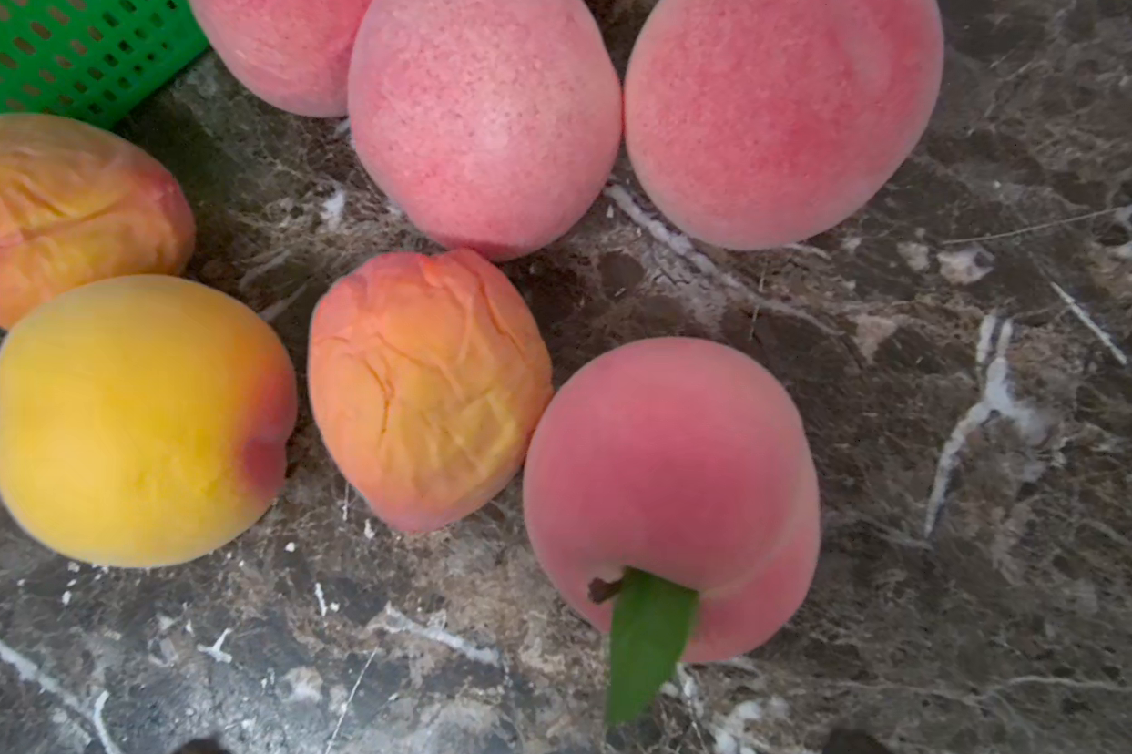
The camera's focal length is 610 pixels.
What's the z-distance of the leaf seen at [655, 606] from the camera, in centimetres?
Around 14 centimetres.
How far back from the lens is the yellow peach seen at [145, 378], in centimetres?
16 centimetres from the camera.
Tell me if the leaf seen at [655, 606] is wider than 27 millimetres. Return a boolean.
False
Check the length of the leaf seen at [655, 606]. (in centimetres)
Somewhere around 3 centimetres.
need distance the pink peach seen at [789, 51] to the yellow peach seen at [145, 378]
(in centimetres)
I get 18 centimetres.
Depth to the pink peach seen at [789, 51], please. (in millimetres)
Looks like 144 millimetres.
